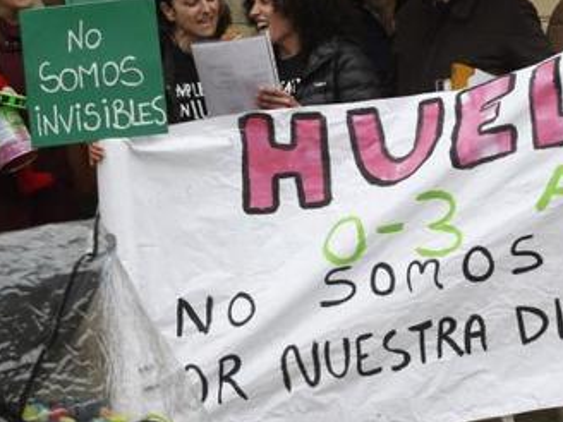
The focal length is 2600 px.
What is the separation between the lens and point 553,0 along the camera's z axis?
12.8 m

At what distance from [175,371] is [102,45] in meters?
1.67

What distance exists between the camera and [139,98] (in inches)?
326

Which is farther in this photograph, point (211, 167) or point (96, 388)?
point (211, 167)

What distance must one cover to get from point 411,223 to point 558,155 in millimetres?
517

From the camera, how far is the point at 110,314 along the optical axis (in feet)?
22.2

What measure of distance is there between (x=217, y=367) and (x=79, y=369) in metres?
1.53

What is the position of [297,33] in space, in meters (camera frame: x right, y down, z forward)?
(0.06, -0.61, 9.00)

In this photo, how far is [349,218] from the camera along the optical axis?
829cm

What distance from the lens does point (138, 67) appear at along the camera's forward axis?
8.25 m

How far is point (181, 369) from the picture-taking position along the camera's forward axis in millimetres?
6975

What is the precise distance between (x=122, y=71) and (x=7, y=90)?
0.57m

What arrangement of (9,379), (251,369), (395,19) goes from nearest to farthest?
(9,379) < (251,369) < (395,19)

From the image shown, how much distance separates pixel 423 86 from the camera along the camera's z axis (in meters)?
9.60

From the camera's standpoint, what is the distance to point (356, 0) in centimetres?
1107

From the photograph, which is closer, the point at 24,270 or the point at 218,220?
the point at 24,270

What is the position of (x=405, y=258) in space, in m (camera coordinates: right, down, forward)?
(0.39, 0.15, 8.28)

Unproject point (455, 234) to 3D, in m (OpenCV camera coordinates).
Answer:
(0.55, 0.07, 8.28)

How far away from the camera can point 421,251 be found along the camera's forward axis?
27.1 feet

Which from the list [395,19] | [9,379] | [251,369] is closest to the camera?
[9,379]

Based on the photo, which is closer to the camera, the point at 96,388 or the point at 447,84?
the point at 96,388

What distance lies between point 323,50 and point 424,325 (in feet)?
3.76

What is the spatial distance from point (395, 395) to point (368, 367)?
0.40ft
